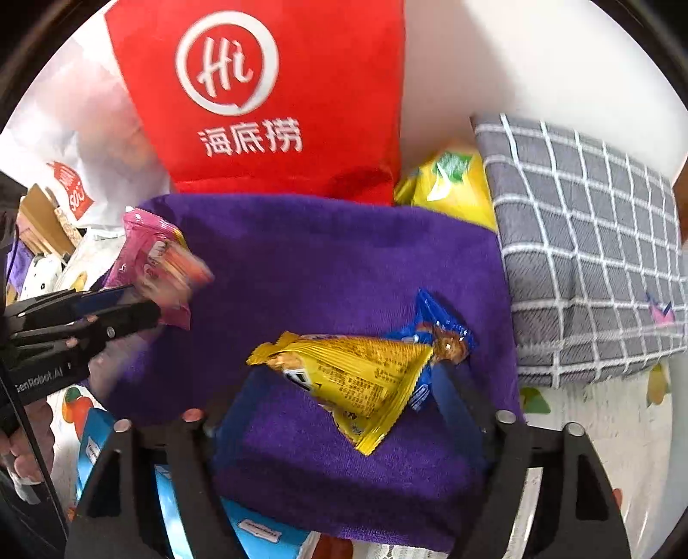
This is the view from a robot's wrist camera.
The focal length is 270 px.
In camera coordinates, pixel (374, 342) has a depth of 13.0 cm.
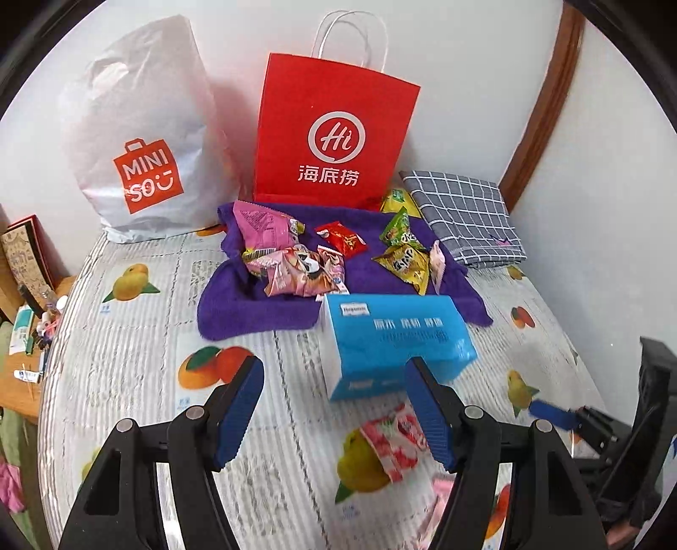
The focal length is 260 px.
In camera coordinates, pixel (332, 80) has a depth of 25.8 cm.
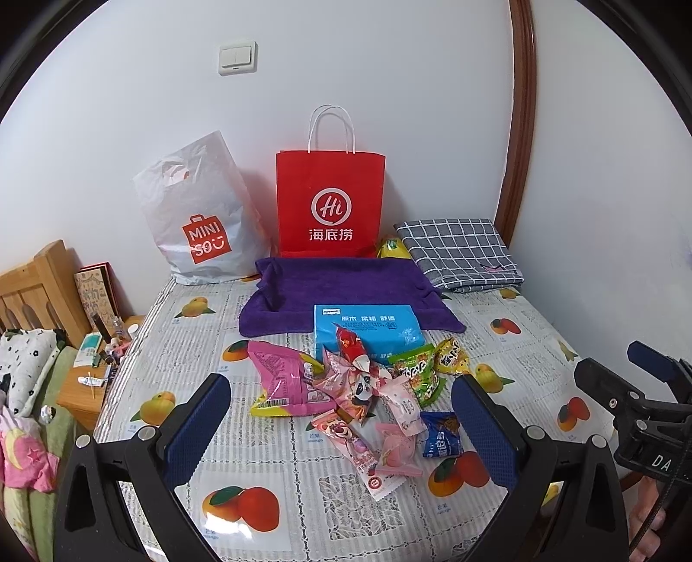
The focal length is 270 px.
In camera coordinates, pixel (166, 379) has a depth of 32.6 cm.
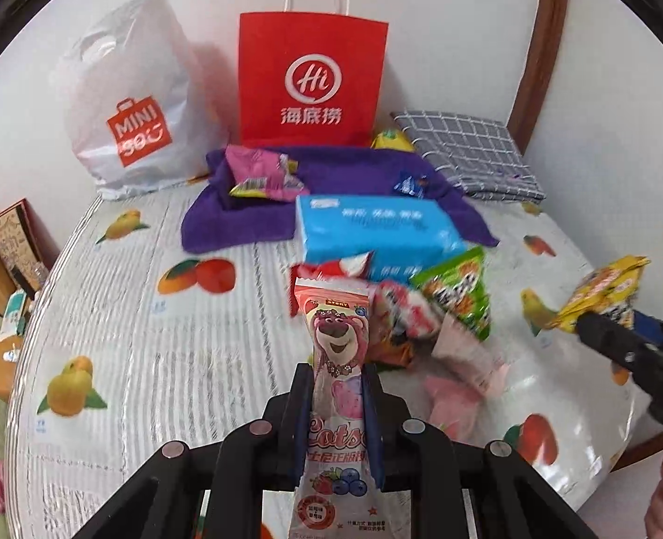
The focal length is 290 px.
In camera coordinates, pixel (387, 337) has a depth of 19.4 cm.
